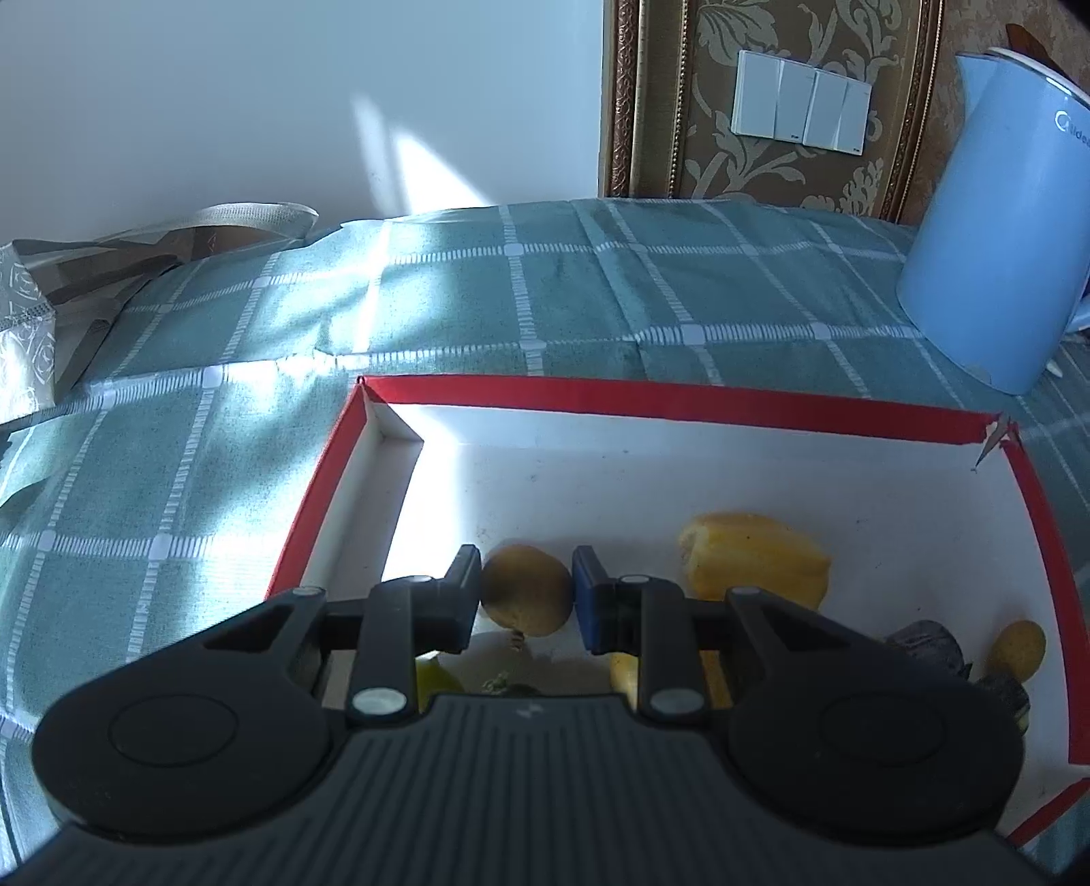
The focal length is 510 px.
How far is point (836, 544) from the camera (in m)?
0.176
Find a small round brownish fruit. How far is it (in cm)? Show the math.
Pixel: (526, 591)
Opposite edges: (491, 620), (561, 561)
Size in pixels = √((561 - 491)² + (620 - 561)²) = 92 px
Real size ≈ 2.7 cm
Distance = focal length · real size / size in pixels = 510 · 2.7 / 92 = 15.0 cm
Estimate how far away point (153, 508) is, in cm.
19.4
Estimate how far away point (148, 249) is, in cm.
33.9
